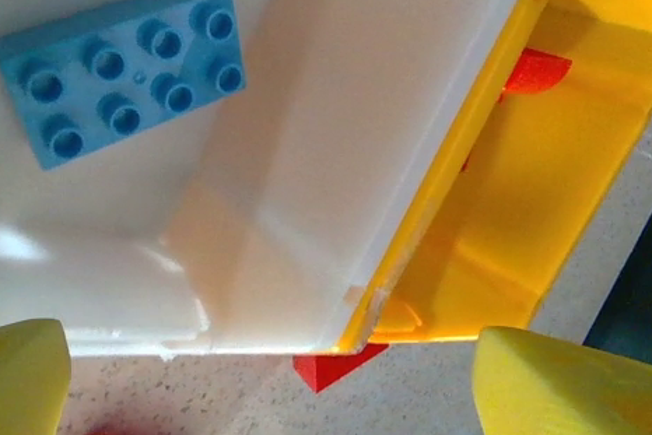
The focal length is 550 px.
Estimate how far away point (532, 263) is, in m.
0.221
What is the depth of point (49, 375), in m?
0.086
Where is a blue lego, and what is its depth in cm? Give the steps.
Location: (98, 76)
Edges: (15, 106), (238, 37)
Size in the image = sqrt((238 - 15)^2 + (106 - 37)^2) = 233 px
Real size ≈ 6.2 cm
Distance from the camera = focal length * real size / size in the image = 550 * 6.2 / 233 = 14.6 cm
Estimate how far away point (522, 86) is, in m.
0.207
